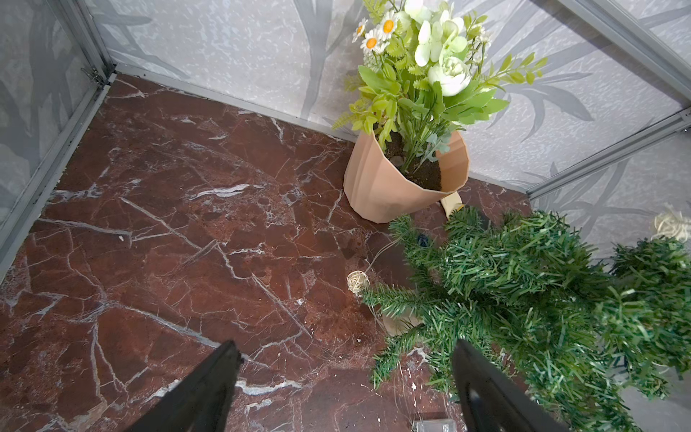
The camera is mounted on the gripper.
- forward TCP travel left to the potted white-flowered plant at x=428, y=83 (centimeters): 25.4
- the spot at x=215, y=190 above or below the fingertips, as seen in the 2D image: above
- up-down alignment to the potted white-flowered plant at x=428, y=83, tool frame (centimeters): 8.9 up
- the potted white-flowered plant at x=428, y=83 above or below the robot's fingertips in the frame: above
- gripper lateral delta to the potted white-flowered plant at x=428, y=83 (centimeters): 9.8 to the right
